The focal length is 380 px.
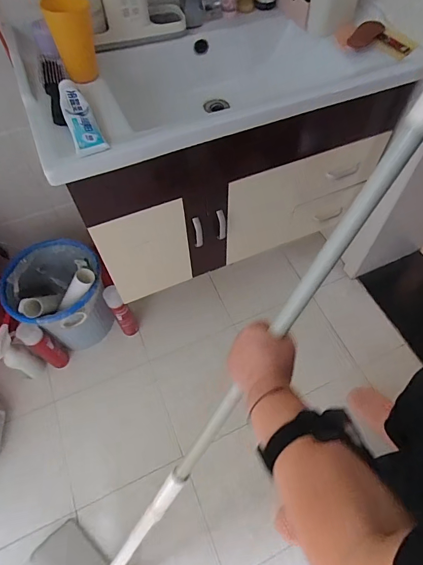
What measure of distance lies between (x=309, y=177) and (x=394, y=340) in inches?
27.62

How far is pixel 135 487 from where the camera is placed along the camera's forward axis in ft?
3.583

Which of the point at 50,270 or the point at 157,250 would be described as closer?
the point at 157,250

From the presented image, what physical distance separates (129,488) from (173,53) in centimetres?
114.0

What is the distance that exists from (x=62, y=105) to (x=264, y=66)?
0.563 metres

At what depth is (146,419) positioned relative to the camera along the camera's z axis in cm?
123.0

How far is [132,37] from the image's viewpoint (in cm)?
78.6

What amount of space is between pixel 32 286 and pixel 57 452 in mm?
495

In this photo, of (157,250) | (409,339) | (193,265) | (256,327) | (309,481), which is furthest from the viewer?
(409,339)

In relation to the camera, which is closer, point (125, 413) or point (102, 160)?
point (102, 160)

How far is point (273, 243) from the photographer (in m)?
1.147

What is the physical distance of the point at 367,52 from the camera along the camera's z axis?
0.822 m

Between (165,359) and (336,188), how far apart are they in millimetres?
773

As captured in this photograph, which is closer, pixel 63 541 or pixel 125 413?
pixel 63 541

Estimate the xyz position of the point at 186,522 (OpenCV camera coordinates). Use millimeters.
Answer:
(-63, 646, 1074)

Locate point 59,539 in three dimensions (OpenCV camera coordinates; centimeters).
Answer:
(-37.9, 63.9, 101.4)

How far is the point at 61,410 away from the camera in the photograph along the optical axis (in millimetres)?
1203

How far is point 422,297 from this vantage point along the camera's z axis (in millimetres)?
1360

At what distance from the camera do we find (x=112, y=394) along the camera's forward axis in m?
1.233

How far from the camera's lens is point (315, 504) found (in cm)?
27.1

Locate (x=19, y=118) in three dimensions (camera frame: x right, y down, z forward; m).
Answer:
(-0.490, -0.422, 0.959)

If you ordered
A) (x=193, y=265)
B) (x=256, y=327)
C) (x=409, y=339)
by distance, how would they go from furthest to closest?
(x=409, y=339)
(x=193, y=265)
(x=256, y=327)

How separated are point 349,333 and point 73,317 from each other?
92.1 cm
